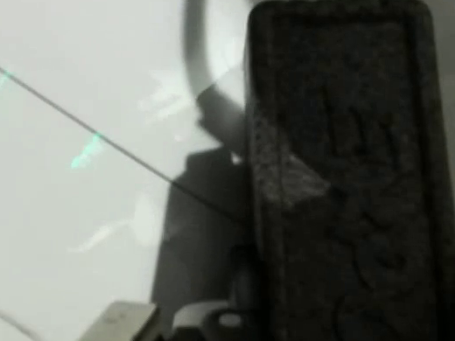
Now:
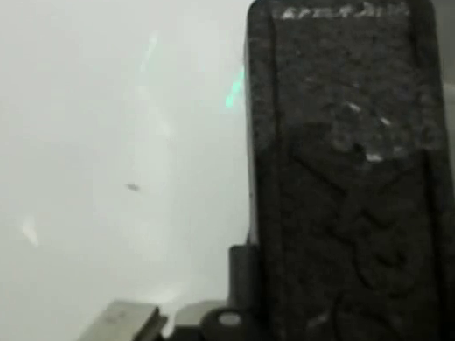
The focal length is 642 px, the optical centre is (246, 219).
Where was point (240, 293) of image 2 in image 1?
on the gripper
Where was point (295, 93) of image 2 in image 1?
moved
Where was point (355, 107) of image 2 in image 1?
moved
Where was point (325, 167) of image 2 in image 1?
moved
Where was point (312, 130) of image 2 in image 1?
moved
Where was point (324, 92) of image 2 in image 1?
moved
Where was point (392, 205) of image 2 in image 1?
moved
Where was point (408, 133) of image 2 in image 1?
moved
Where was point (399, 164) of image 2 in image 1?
moved
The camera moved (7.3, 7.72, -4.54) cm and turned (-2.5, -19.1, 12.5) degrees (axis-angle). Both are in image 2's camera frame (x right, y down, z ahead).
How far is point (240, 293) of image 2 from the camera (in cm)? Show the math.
Match in image 1: it moves with the camera, so can't triangulate
Depth ≈ 13.8 cm
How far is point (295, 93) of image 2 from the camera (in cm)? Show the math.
Match in image 1: it moved, so can't triangulate
Depth ≈ 15.0 cm
